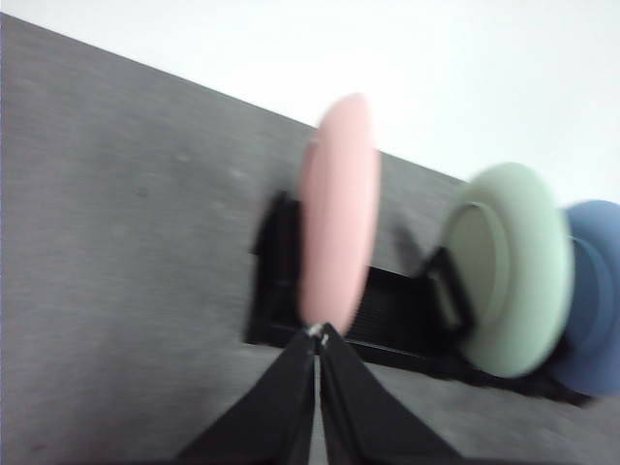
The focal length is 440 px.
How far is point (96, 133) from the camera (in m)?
0.48
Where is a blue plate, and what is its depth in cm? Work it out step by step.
Pixel: (588, 368)
Edge pixels: (585, 202), (585, 393)
Span in the image = 393 − 202 = 191 px
Actual span ≈ 18.8 cm
Depth = focal length × actual span ÷ span in the image = 440 × 18.8 ÷ 191 = 43.3 cm
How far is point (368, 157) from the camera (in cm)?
27.5
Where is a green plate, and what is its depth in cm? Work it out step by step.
Pixel: (505, 236)
Edge pixels: (493, 168), (529, 370)
Span in the image = √((529 − 493)² + (370 − 168)²) = 205 px
Actual span ≈ 17.5 cm
Depth = focal length × actual span ÷ span in the image = 440 × 17.5 ÷ 205 = 37.6 cm
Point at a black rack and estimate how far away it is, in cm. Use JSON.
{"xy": [401, 329], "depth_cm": 45.7}
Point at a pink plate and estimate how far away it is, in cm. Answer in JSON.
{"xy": [339, 189], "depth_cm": 27.7}
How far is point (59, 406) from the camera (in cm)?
27.8
